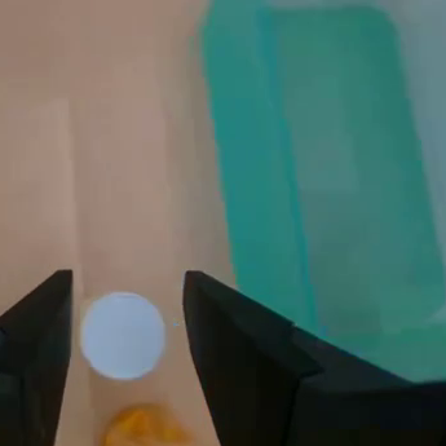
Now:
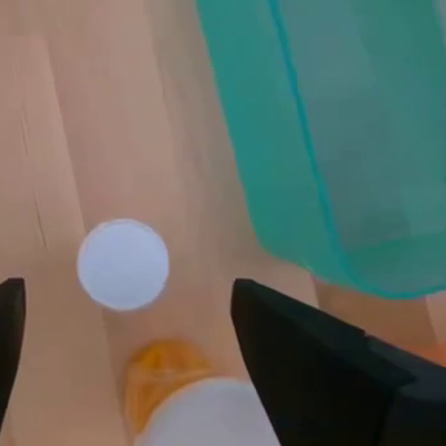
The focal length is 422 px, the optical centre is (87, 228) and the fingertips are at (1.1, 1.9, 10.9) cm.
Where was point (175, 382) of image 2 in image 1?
out of view
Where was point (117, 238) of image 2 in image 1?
[119, 311]
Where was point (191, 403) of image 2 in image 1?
out of view
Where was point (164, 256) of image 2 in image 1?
[161, 330]
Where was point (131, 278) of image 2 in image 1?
[130, 350]
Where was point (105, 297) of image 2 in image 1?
[102, 367]
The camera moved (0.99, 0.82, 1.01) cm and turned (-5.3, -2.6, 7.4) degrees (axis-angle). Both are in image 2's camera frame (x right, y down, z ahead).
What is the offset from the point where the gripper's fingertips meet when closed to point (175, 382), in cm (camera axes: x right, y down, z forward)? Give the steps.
Same point in image 1: out of view, so can't triangulate
Depth by eye ~ 12.4 cm
Right of the camera = (x - centre x) * depth / focal length = (175 - 87) * 12.4 / 422 = 2.6 cm
Down from the camera = (y - centre y) * depth / focal length = (382 - 228) * 12.4 / 422 = 4.5 cm
From the fingertips = (right, down, depth) - fingertips = (2.6, 4.5, 12.4) - (1.1, 1.9, 10.9) = (1.5, 2.6, 1.5) cm
Would the fingertips close on that exact spot? no
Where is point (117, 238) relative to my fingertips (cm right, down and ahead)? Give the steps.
Same point in image 1: (119, 311)
Lens distortion: small
With the camera's turn undone = (119, 311) rotated by (5.3, 2.6, -7.4) degrees = (146, 266)
Disparity in x = 146 - 117 = 29 px
Pixels from centre = 146 - 87 = 59 px
Depth = (focal length * move right - pixels from centre * move ahead) / disparity = (422 * 0.99 - 59 * 1.01) / 29 = (417.78 - 59.59) / 29 = 358.19 / 29 = 12.4 cm
Right of the camera = (x - centre x) * depth / focal length = (117 - 87) * 12.4 / 422 = 0.9 cm
Down from the camera = (y - centre y) * depth / focal length = (238 - 228) * 12.4 / 422 = 0.3 cm
From the fingertips = (right, down, depth) - fingertips = (0.9, 0.3, 12.4) - (1.1, 1.9, 10.9) = (-0.2, -1.6, 1.5) cm
Would the fingertips close on that exact spot? no
